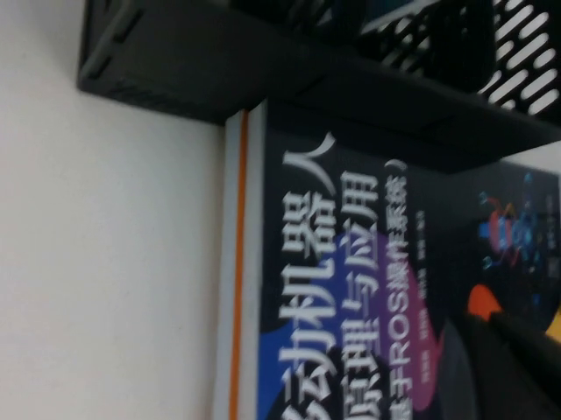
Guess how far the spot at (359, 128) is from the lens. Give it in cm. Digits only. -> 28.2
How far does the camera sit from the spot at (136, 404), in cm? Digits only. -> 25.4
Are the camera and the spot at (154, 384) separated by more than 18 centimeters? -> yes
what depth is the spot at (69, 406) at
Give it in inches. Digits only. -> 9.4
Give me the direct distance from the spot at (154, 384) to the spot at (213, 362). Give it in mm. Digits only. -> 32
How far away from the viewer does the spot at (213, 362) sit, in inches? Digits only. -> 11.0
